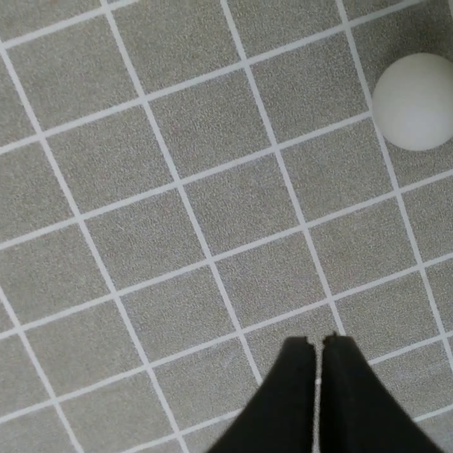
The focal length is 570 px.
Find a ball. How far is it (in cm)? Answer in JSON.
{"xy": [420, 97], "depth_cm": 23.3}
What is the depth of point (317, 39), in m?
0.26
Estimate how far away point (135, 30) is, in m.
0.25
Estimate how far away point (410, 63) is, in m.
0.24
